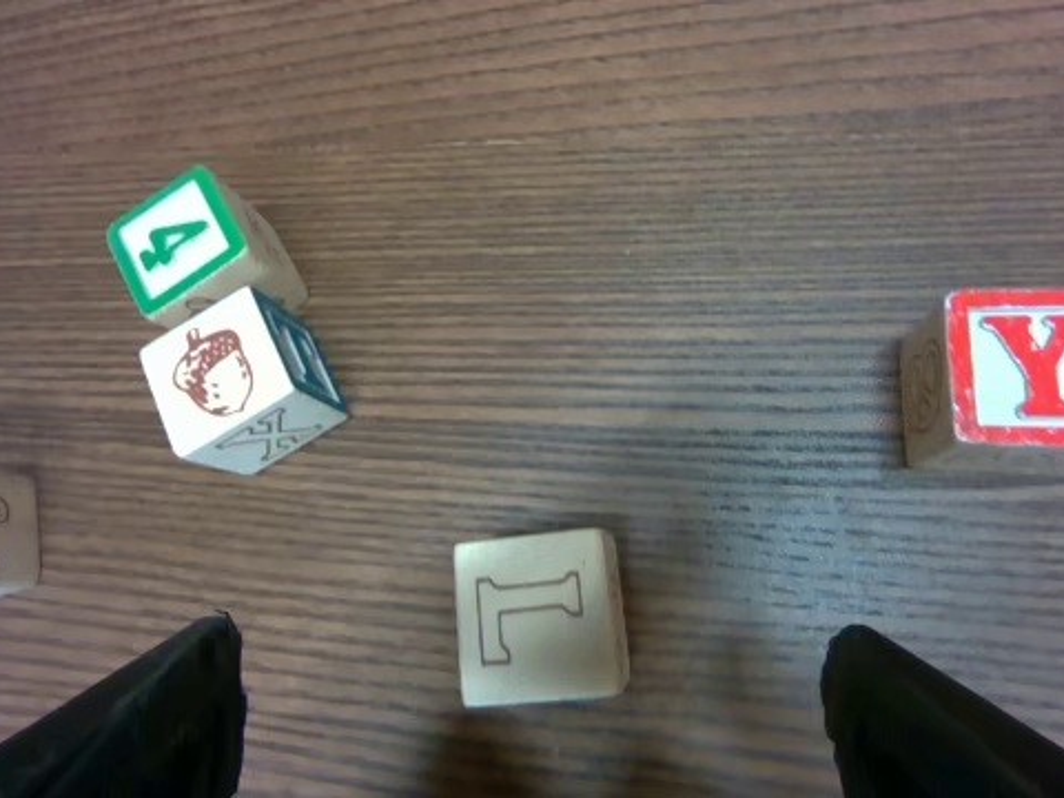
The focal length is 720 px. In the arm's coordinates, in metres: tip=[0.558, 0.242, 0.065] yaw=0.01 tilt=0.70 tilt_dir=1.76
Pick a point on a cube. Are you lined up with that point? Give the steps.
Cube: at (541, 628)
Going straight down, the gripper lands at: (583, 638)
Offset right in the image ≈ -0.007 m
Offset up in the image ≈ 0.001 m
Image right, in the arm's axes = (cos(yaw), sin(yaw)) = (cos(0.01), sin(0.01)) = (1.000, 0.010)
Image up, in the arm's axes = (-sin(yaw), cos(yaw)) = (-0.010, 1.000)
Move = offset right · image right + offset up · image up = -0.007 · (1.000, 0.010) + 0.001 · (-0.010, 1.000) = (-0.007, 0.001) m
Target = tip + move = (0.558, 0.242) + (-0.007, 0.001) = (0.551, 0.243) m
Distance to move = √((-0.007)² + 0.001²) = 0.007 m
Lined up (within 0.02 m)? 0.007 < 0.02, so yes
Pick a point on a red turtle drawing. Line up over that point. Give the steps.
Red turtle drawing: at (211, 373)
Going straight down, the gripper lands at: (583, 638)
Offset right in the image ≈ -0.083 m
Offset up in the image ≈ 0.055 m
Image right, in the arm's axes = (cos(yaw), sin(yaw)) = (cos(0.01), sin(0.01)) = (1.000, 0.010)
Image up, in the arm's axes = (-sin(yaw), cos(yaw)) = (-0.010, 1.000)
Move = offset right · image right + offset up · image up = -0.083 · (1.000, 0.010) + 0.055 · (-0.010, 1.000) = (-0.084, 0.054) m
Target = tip + move = (0.558, 0.242) + (-0.084, 0.054) = (0.474, 0.296) m
Distance to move = √((-0.084)² + 0.054²) = 0.100 m
Lined up before the move (within 0.02 m)? 0.100 ≥ 0.02, so no
